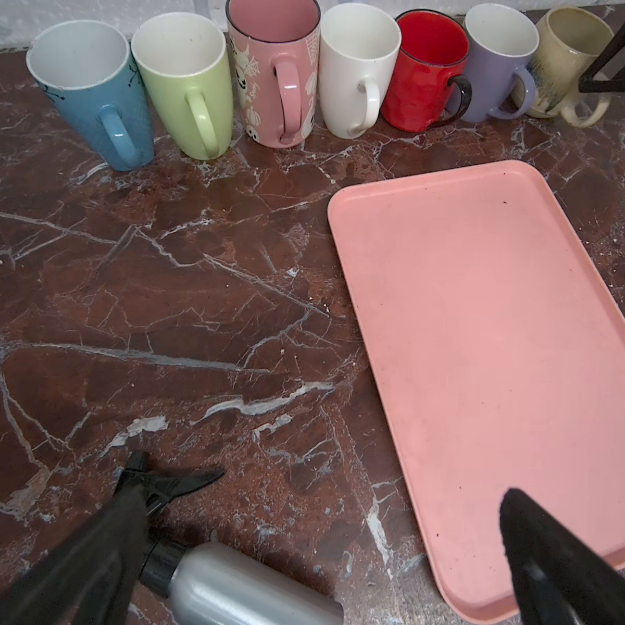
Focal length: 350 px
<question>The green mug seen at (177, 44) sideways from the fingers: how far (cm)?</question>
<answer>left 14.2</answer>
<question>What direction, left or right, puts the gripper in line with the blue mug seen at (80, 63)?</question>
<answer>left</answer>
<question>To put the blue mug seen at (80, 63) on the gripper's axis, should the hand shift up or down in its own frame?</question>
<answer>up</answer>
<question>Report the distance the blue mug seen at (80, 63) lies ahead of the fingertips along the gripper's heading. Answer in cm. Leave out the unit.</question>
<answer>33.2</answer>
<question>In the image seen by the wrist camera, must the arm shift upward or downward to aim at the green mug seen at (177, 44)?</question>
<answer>up</answer>
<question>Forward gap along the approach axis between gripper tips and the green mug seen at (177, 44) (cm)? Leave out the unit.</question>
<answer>36.0</answer>
